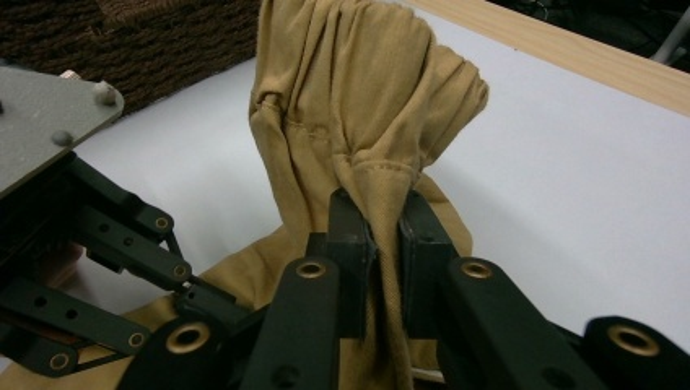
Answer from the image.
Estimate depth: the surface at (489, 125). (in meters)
0.250 meters
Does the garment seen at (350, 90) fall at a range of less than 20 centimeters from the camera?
Yes
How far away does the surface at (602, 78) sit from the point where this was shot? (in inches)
11.8 inches
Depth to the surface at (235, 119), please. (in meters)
0.274 meters
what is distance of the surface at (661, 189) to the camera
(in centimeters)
20.8 centimeters
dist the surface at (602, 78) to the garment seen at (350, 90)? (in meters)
0.305 meters
